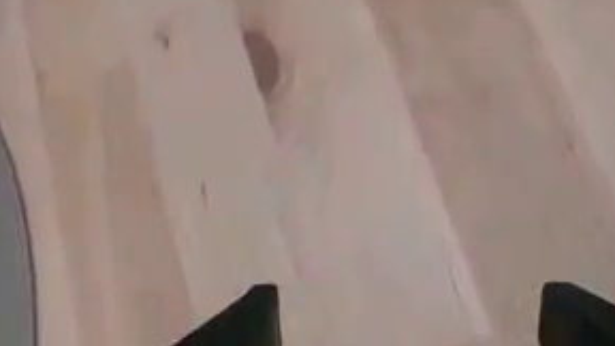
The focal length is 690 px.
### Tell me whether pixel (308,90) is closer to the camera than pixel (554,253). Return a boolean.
false

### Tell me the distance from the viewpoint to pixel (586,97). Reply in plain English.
It's roughly 7.7 inches from the lens.

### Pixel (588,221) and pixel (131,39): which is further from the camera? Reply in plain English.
Farther: pixel (131,39)

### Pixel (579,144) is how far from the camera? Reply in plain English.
7.5 inches, roughly.

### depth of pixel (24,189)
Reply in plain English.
It's 10.4 inches away.

